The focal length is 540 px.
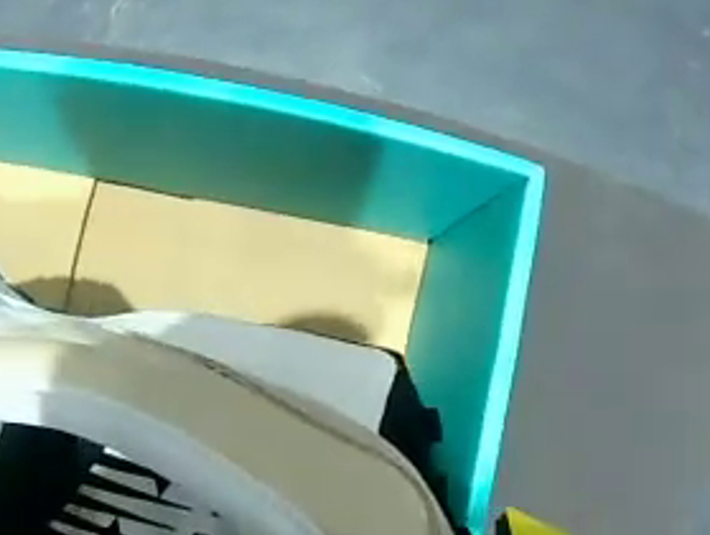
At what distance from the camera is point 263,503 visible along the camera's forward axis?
0.070 meters

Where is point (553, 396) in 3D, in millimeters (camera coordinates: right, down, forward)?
(132, 86, 338)

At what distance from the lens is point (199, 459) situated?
72 millimetres

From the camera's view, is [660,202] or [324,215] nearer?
[324,215]

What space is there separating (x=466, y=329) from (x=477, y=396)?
1.46 inches

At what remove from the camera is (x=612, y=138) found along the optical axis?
124.9cm

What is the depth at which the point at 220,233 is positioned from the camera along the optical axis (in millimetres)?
311

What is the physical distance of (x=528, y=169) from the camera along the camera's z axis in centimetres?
19.8

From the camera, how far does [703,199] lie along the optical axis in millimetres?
1278

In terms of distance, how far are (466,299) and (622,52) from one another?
1404 mm

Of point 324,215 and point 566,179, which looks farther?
point 566,179

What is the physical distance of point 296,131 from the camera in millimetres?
201

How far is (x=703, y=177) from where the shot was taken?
128.8 cm

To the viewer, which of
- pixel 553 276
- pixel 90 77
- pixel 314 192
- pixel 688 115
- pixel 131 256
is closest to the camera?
pixel 90 77

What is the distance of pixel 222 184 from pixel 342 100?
0.365ft

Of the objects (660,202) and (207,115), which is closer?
(207,115)

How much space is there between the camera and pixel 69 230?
29.8 centimetres

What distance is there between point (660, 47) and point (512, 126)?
0.621 metres

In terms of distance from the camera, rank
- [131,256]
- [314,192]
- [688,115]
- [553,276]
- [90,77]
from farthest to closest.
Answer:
[688,115], [553,276], [131,256], [314,192], [90,77]

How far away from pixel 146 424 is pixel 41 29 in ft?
4.557

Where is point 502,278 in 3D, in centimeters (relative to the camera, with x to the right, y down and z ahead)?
(5.6, 0.4, 20.0)

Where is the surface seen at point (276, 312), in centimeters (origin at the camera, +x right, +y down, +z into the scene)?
(-4.6, 2.5, 31.1)

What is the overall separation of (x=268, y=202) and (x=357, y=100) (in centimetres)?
10.4
